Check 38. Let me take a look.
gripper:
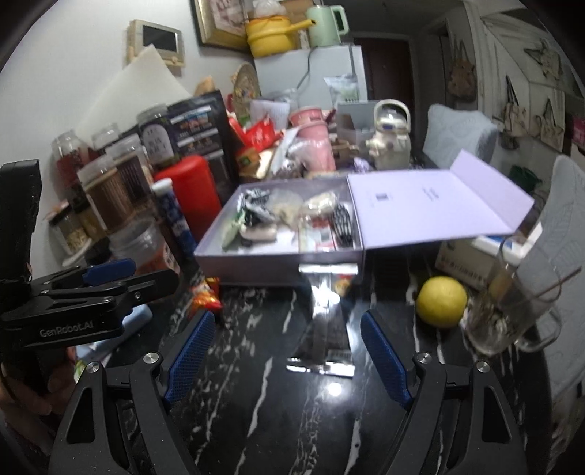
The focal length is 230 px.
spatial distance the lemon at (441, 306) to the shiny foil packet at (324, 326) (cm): 12
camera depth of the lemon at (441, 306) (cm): 18
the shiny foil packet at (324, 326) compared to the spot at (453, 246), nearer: shiny foil packet at (324, 326)
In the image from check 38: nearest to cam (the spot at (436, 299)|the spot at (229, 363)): spot at (436, 299)
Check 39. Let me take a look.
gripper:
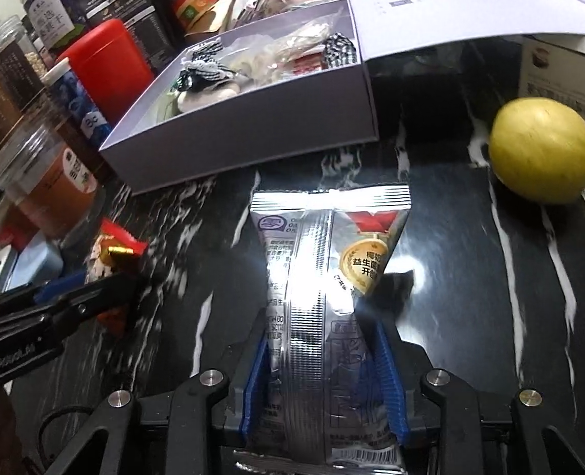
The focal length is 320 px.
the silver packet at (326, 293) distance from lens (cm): 10
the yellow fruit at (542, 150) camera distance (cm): 10
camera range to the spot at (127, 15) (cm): 30
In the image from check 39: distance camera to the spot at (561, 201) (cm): 11
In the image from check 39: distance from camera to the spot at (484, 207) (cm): 14
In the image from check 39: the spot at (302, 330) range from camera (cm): 9
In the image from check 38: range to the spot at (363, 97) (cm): 80
